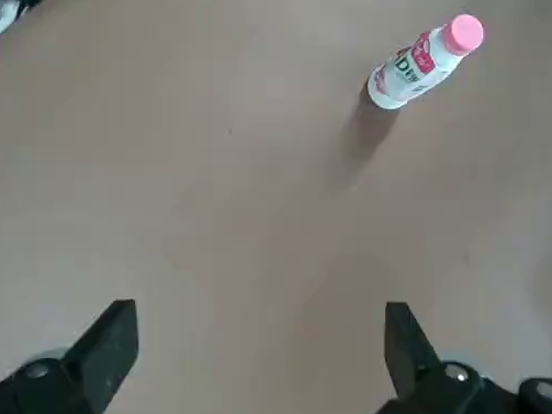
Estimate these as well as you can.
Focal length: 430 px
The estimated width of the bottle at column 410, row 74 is 6 centimetres.
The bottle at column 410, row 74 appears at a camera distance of 52 centimetres.
